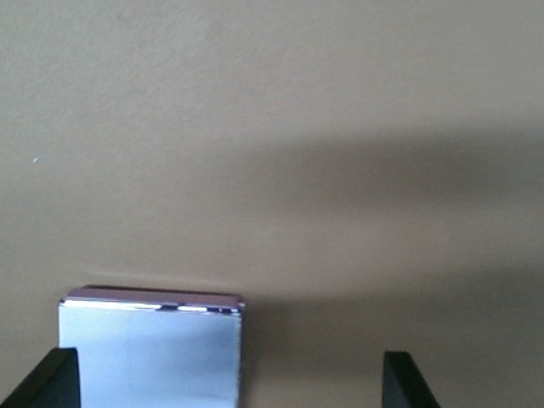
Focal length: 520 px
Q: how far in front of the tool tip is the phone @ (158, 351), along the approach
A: 0.039 metres.
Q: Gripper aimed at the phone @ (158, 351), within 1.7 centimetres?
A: No.
